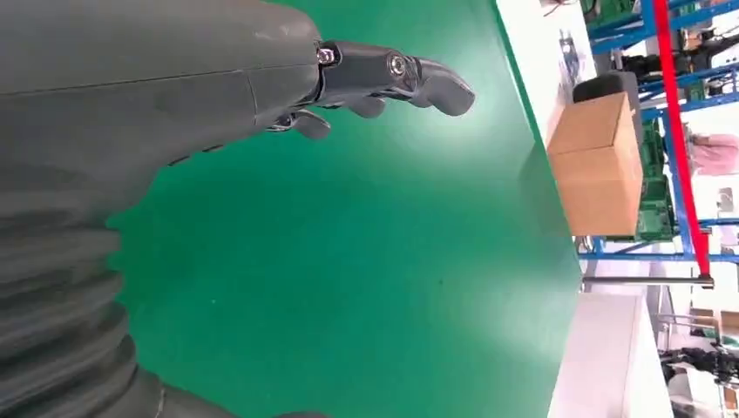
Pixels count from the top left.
From where the picture was taken, the spot at (171,171) is about 23.6 cm away.
The distance from the camera to the spot at (175,378) is 23.0 cm.
In the real scene, the spot at (175,378) and the spot at (171,171) are separated by 12.9 cm, point to point.
